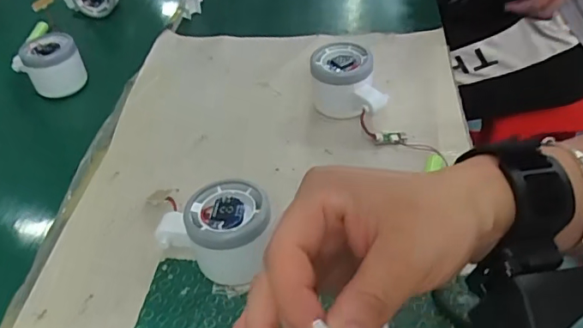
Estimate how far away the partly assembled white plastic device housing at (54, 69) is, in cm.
58.4
